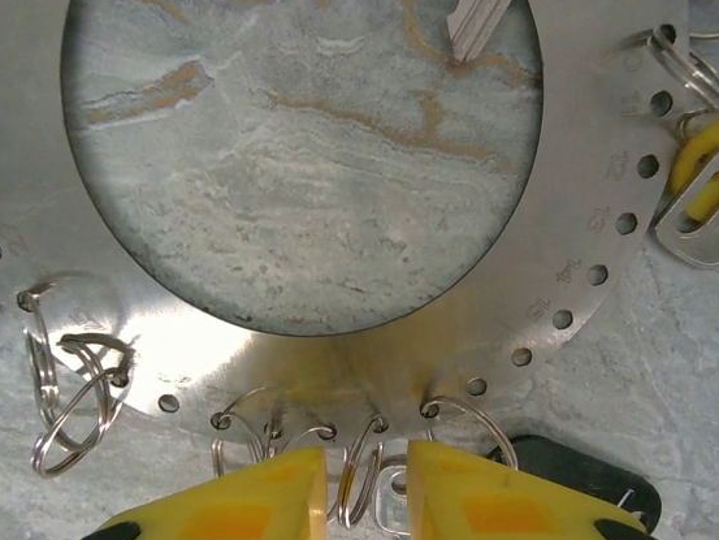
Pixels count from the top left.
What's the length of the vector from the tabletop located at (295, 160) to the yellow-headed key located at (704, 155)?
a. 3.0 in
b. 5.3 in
a.
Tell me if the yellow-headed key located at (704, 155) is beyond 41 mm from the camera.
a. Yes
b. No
a.
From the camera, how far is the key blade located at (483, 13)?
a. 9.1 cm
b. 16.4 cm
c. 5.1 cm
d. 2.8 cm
a.
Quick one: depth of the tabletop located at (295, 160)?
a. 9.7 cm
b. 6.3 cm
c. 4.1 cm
a.
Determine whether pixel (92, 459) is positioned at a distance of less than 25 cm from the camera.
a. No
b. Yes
b.
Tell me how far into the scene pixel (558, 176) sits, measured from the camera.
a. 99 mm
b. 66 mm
a.
